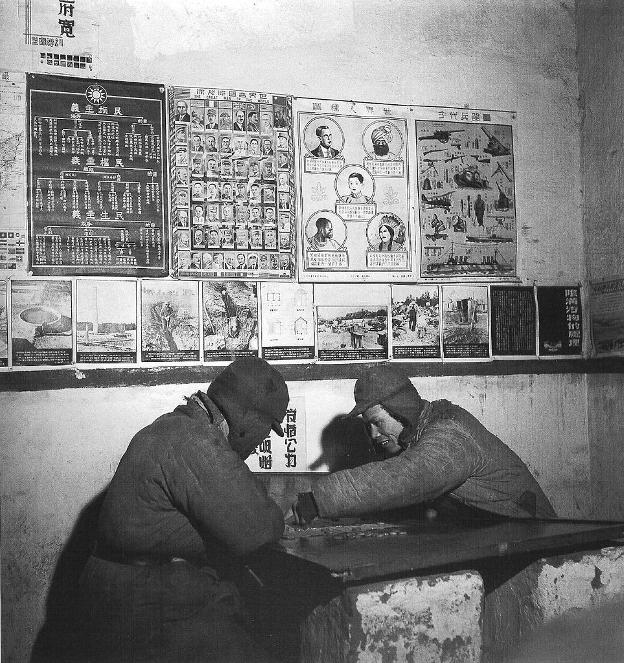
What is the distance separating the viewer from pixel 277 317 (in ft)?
12.6

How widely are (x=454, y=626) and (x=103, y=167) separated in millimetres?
2787

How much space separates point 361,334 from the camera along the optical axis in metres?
3.95

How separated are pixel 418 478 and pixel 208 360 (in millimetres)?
1483

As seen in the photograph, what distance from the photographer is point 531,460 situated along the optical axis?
4195 mm

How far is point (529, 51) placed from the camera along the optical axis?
14.2 feet

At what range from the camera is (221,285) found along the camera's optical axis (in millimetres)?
3770

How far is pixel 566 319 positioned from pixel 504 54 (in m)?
1.70

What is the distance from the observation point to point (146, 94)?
3.69m

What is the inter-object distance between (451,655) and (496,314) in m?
2.43

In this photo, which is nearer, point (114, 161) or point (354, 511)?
point (354, 511)

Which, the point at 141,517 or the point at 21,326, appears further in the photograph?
the point at 21,326

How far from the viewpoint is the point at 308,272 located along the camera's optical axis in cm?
389

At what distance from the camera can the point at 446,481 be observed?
2.77 meters

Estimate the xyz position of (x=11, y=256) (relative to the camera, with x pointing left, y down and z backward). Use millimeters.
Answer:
(1521, -383, -3484)

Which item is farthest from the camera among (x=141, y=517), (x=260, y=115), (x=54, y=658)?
(x=260, y=115)

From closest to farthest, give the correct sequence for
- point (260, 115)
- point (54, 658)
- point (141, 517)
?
point (141, 517) < point (54, 658) < point (260, 115)

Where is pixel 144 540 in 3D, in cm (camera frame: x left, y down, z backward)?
(61, 76, -250)

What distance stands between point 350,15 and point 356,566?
325 cm

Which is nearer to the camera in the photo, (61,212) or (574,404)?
(61,212)

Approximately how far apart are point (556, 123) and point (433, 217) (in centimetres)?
107

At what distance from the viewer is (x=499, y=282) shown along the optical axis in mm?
4211

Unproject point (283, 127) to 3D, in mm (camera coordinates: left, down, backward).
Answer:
(162, -1155, -3896)
